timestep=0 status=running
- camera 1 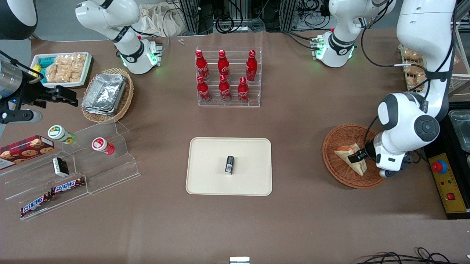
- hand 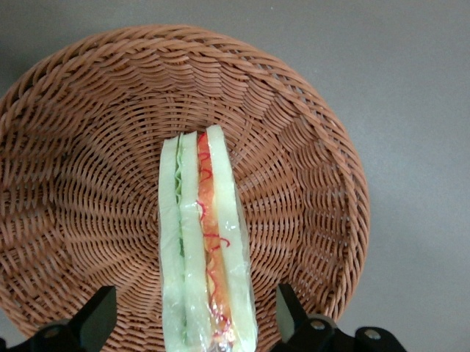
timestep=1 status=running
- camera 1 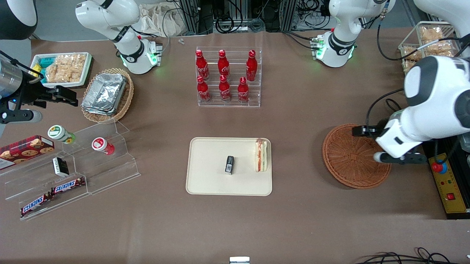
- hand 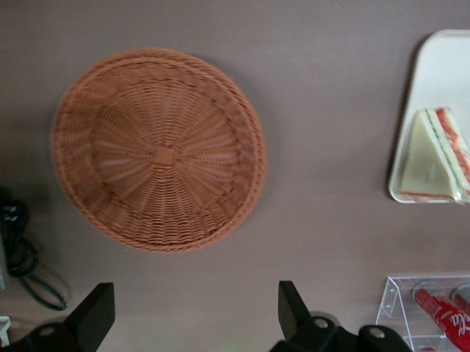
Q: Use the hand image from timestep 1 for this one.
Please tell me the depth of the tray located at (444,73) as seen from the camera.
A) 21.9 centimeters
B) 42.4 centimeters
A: B
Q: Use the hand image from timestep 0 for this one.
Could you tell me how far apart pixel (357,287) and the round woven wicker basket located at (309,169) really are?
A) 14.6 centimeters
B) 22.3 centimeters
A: A
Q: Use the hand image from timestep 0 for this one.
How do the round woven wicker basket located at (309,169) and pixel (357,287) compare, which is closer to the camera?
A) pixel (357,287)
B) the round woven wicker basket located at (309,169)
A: B
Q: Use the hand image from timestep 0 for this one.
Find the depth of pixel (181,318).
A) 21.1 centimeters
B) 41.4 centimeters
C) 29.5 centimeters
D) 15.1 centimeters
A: D
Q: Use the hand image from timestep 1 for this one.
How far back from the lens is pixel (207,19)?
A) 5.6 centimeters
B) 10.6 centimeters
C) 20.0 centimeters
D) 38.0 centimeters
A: D
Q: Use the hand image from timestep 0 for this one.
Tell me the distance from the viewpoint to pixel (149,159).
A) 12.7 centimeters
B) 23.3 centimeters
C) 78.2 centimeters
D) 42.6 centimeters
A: B
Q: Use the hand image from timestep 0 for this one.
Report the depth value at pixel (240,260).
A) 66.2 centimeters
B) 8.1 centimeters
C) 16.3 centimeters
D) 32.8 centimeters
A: C
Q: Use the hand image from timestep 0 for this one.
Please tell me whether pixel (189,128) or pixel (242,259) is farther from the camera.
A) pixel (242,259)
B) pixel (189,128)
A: B
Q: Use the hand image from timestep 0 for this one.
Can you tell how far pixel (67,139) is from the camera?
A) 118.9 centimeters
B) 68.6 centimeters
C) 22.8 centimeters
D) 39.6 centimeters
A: C
